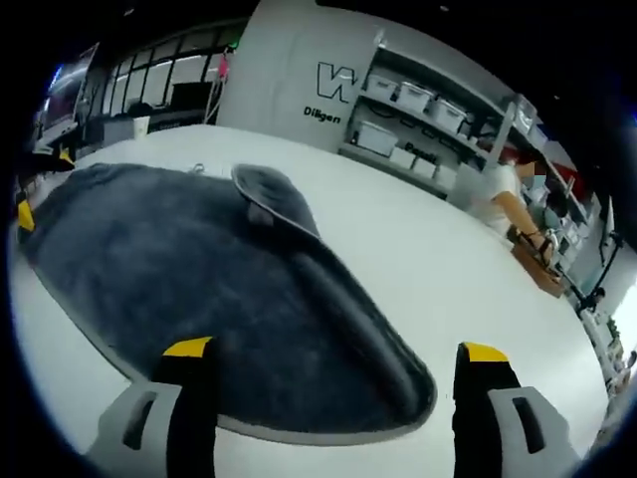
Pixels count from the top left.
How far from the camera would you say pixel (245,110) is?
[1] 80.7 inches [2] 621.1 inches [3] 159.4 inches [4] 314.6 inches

[1]

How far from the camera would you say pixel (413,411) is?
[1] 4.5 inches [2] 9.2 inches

[1]

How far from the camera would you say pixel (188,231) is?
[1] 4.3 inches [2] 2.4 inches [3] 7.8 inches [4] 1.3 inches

[3]

